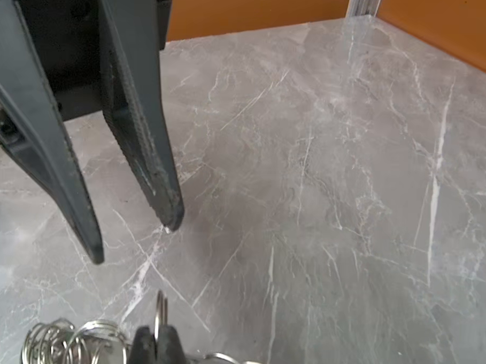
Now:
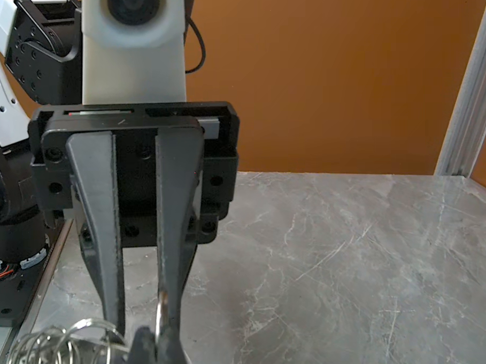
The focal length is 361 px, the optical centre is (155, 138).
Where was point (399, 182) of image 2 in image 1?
[314, 29]
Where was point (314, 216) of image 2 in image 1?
[236, 72]
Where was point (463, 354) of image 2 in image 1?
[365, 160]
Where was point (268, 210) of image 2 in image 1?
[192, 73]
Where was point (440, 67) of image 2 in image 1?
out of view
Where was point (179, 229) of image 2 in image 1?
moved
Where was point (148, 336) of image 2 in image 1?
on the gripper
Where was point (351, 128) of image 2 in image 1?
out of view
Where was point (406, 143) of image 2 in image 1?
out of view
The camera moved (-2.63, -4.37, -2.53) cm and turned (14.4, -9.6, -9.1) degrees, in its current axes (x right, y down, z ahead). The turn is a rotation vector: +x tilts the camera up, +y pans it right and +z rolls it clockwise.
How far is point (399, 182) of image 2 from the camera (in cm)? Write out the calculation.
Match in image 1: (314, 29)
Lens distortion: small, but non-square pixels can throw off triangulation
Depth ≈ 65.1 cm
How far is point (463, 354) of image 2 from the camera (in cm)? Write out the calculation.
Match in image 1: (365, 160)
Lens distortion: small, but non-square pixels can throw off triangulation
Depth ≈ 34.7 cm
